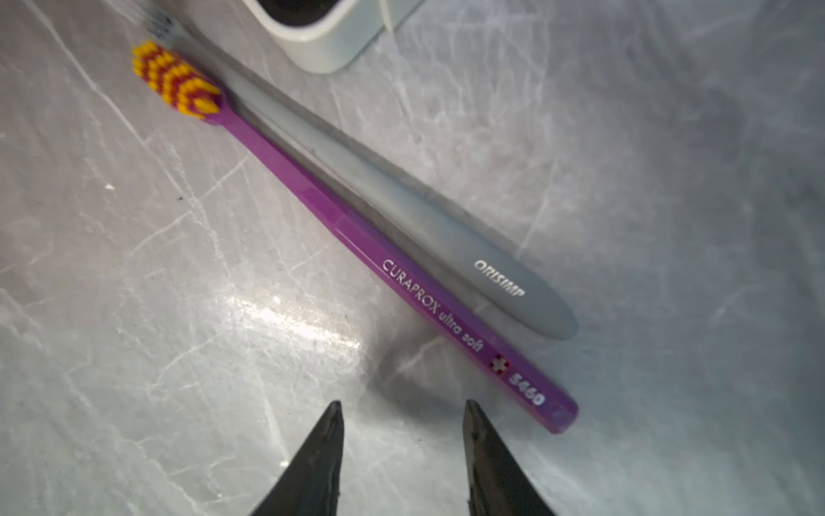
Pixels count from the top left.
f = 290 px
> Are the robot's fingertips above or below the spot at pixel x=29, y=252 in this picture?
below
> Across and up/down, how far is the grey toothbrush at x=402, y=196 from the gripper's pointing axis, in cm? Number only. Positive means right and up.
-0.1, 5.9
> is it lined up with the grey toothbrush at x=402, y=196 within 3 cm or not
no
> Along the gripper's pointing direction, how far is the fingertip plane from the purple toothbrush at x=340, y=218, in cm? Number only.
3.2
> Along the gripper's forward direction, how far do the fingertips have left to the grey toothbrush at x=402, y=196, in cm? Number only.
3.7
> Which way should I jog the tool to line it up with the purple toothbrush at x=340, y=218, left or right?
left
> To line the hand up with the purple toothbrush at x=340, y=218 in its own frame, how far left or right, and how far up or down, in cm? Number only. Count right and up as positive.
-2.3, 5.3
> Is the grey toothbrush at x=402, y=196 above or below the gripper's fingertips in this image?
above
